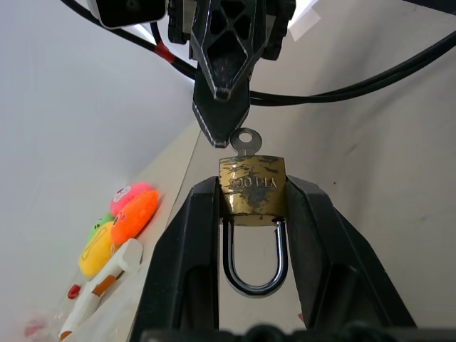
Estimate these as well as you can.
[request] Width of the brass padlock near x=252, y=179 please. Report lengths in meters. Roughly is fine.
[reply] 0.02 m.
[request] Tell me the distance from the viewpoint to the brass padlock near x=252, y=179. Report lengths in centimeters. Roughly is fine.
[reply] 9 cm.
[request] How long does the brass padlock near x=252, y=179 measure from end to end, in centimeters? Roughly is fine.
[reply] 3 cm.
